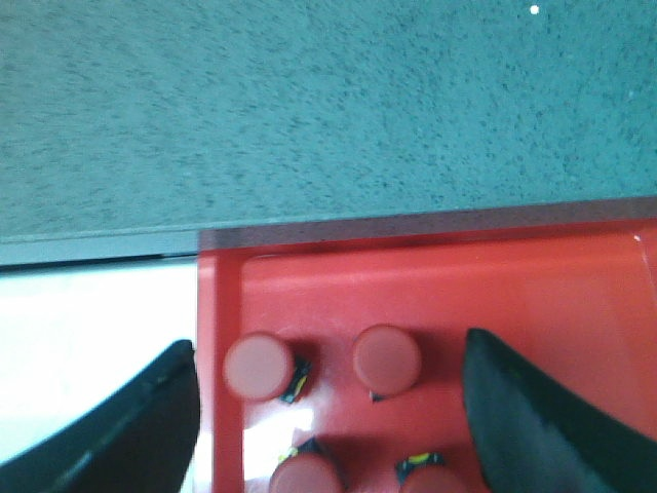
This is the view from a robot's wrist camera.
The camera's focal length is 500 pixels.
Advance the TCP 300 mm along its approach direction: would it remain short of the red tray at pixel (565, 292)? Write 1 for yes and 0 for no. 0
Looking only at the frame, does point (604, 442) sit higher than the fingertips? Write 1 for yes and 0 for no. 0
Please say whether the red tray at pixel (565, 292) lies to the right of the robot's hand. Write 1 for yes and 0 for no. 1
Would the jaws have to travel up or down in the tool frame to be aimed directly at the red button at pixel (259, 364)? down
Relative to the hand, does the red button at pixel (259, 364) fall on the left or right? left
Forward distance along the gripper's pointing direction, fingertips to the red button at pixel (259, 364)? ~0.129 m
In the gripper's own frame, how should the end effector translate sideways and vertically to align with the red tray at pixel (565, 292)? right by 0.156 m; down by 0.085 m
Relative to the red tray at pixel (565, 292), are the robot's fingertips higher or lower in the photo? lower
